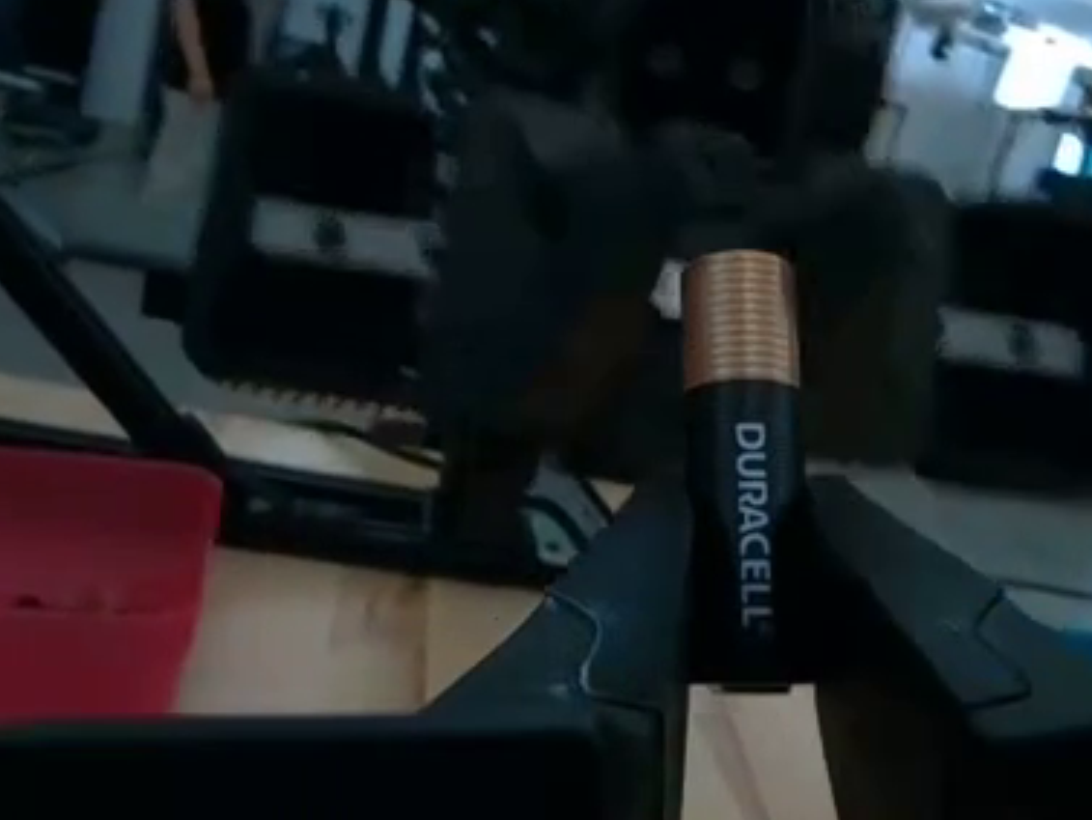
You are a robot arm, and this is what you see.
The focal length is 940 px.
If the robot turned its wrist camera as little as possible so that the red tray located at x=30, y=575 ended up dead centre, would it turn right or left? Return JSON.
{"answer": "left"}
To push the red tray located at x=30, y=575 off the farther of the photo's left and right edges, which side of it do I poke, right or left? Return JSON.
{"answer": "left"}
